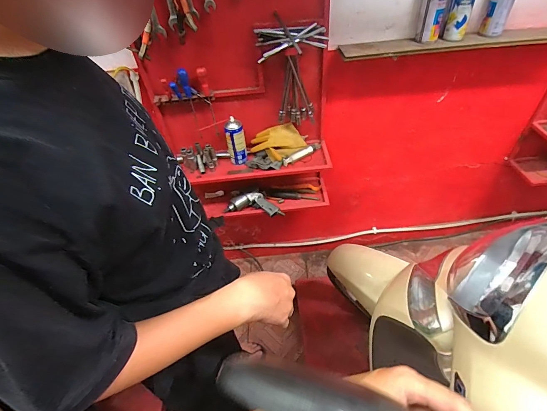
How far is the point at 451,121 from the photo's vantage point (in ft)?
4.117

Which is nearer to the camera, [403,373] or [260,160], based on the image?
[403,373]

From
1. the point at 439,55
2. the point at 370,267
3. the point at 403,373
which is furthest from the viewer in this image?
the point at 439,55

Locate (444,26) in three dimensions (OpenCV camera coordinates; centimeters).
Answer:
(52.7, -55.2, 96.0)

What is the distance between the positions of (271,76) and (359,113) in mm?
387

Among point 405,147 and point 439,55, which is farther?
point 405,147

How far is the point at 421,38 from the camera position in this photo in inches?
38.12

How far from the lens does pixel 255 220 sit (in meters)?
1.645

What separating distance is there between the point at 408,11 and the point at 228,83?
1.980 feet

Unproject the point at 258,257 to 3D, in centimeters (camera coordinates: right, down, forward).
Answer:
(-7.6, 28.3, 172.8)

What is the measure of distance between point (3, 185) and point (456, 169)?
59.80 inches

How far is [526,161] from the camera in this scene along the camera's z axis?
135.5 cm

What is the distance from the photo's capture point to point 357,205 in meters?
1.567

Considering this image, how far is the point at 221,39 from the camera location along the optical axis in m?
0.957

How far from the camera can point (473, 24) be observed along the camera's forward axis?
1002 millimetres

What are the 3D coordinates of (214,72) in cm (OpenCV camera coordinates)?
(-18.6, -42.6, 102.6)

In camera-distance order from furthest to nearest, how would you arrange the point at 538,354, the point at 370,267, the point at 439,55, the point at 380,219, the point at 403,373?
1. the point at 380,219
2. the point at 439,55
3. the point at 370,267
4. the point at 538,354
5. the point at 403,373

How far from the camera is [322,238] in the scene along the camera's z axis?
1684mm

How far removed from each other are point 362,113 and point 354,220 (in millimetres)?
597

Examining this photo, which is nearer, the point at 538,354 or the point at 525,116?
the point at 538,354

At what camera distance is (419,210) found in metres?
1.500

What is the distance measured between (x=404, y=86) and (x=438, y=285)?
868 mm

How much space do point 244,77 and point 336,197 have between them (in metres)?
0.739
